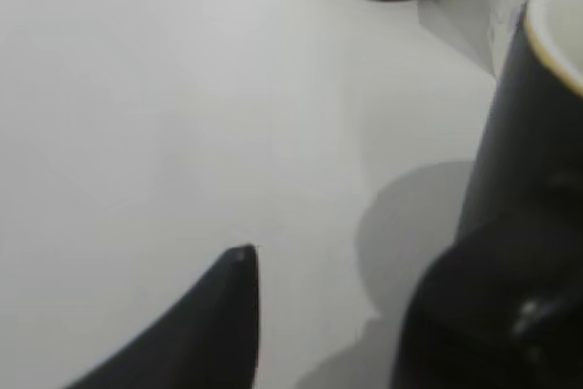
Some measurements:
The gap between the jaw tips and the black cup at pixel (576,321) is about 4.7cm.
